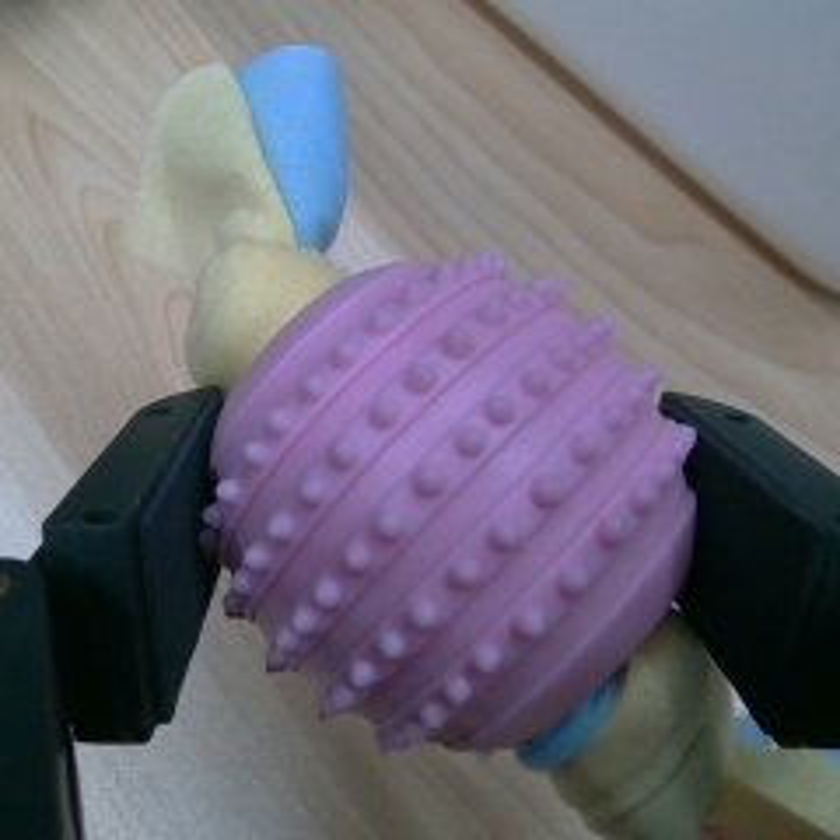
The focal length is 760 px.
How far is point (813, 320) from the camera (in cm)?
20.6
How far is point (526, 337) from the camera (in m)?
0.082
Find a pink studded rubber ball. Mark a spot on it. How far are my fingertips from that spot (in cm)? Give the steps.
Where the fingertips would meet: at (436, 463), depth ~ 11.2 cm
Pink studded rubber ball: at (453, 509), depth ~ 7.4 cm
Forward = object depth - fingertip depth = 7.4 - 11.2 = -3.8 cm
Right of the fingertips ~ -0.1 cm
Down from the fingertips ~ 0.2 cm
Straight-line distance = sqrt(forward**2 + right**2 + down**2) = sqrt((-3.8)**2 + (-0.1)**2 + 0.2**2) = 3.8 cm
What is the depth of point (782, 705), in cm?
7.3
